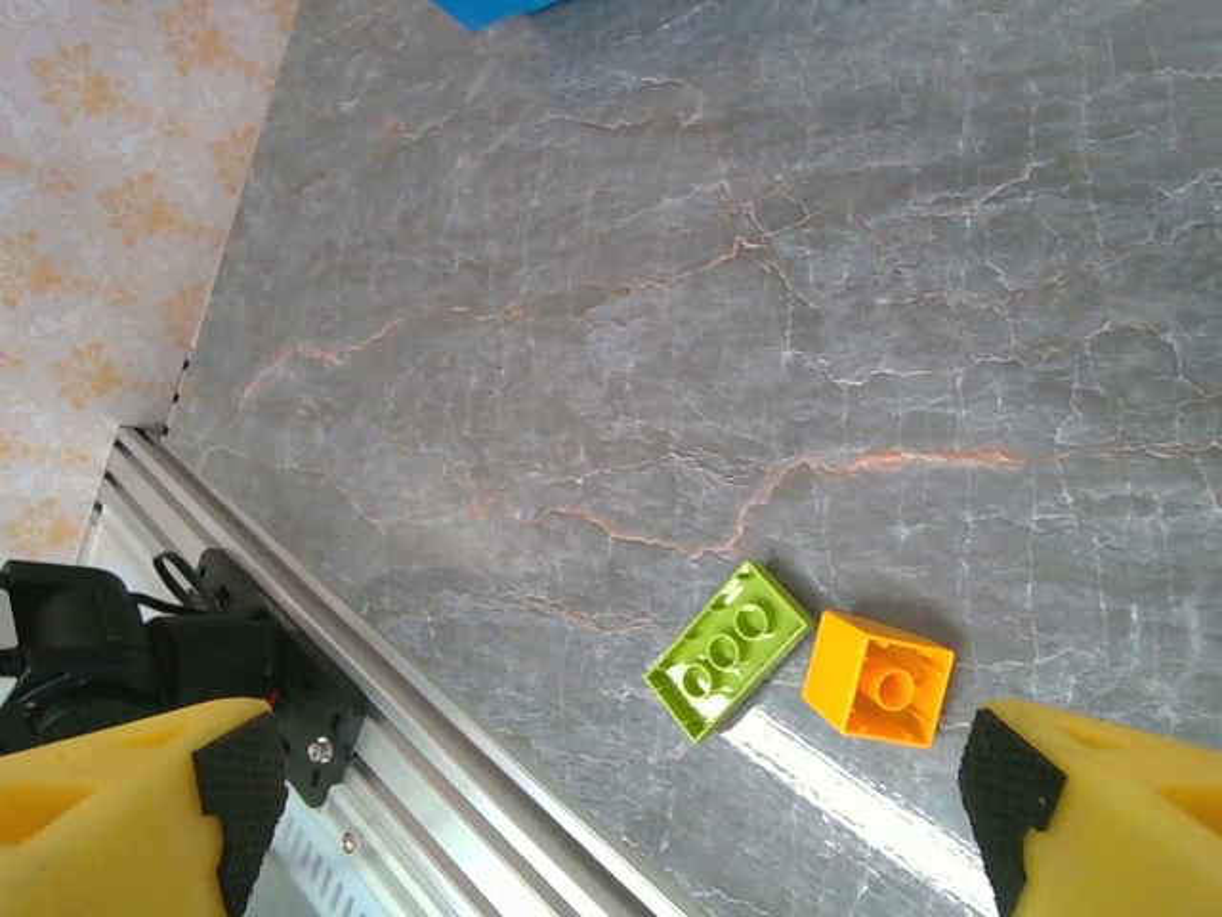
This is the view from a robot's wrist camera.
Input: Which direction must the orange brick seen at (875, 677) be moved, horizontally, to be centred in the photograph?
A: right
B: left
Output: B
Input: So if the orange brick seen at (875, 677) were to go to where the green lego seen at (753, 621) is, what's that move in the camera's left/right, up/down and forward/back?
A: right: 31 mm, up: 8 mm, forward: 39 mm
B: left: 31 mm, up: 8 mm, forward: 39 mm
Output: B
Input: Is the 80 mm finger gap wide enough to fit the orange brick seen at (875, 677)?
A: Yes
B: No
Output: A
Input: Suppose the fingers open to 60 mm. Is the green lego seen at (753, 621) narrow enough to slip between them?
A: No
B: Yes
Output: B
